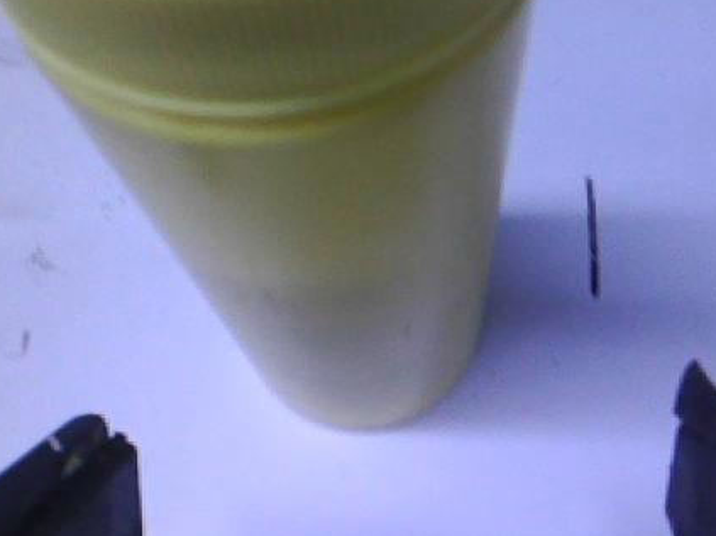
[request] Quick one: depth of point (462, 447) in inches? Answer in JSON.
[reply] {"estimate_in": 8.4}
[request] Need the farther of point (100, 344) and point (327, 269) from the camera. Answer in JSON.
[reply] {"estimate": "point (100, 344)"}
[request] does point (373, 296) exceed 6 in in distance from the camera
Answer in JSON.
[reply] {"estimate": false}
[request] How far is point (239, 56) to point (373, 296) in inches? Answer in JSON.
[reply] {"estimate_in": 2.4}
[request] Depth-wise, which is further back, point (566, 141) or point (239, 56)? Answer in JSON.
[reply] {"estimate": "point (566, 141)"}
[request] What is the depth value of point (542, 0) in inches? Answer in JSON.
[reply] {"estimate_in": 10.7}
